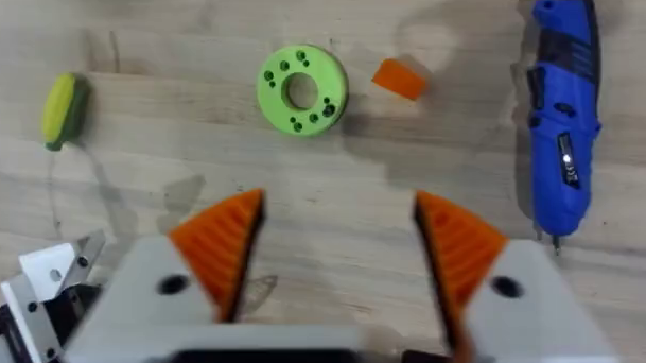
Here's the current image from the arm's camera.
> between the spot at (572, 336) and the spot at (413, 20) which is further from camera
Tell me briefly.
The spot at (413, 20), I'd say.
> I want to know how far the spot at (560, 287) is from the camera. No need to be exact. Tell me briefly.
Its depth is about 11 cm.
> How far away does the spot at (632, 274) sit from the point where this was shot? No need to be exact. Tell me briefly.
It's about 38 cm away.
